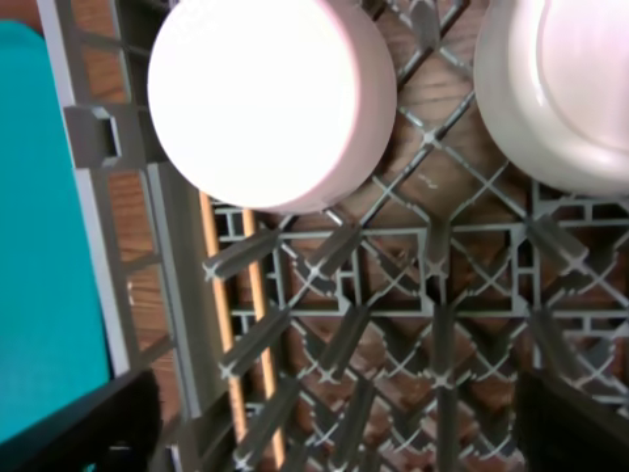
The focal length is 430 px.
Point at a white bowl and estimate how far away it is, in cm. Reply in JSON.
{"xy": [270, 97], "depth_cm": 17.7}
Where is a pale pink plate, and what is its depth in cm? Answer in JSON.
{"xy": [615, 85], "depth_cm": 14.6}
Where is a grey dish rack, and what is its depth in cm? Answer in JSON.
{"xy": [447, 249], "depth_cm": 24.8}
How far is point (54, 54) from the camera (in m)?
0.194
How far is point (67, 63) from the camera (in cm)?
19.3
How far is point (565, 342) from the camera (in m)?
0.215
